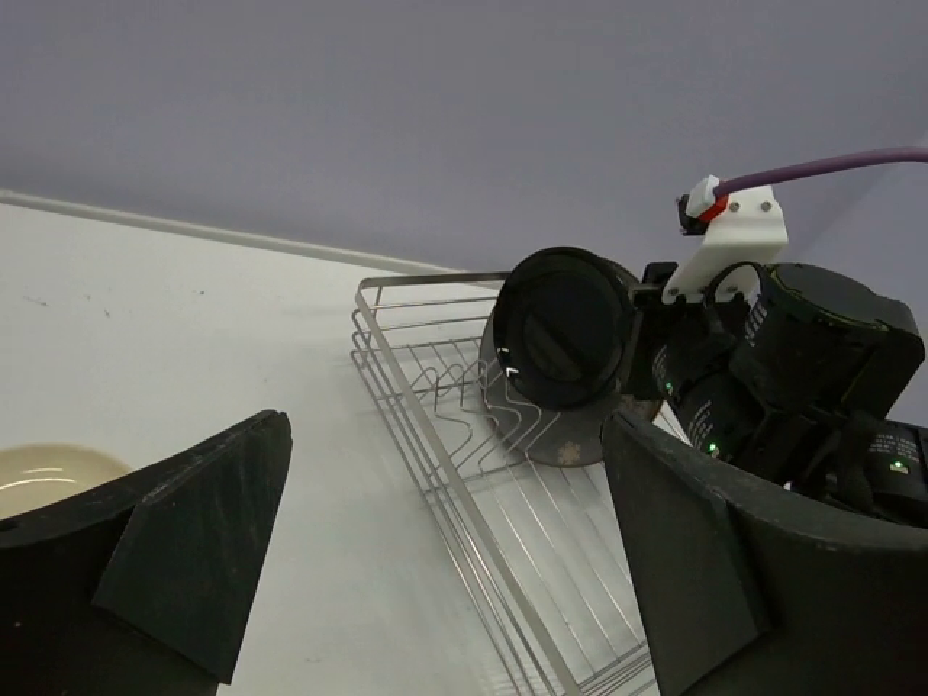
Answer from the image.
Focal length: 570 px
Prompt: Say whether the arm needs to shift left or right to align with the dish rack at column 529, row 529.
Response: For the dish rack, it's right.

Prompt: Depth estimate for the dish rack, please. In millimetres, please.
Response: 546 mm from the camera.

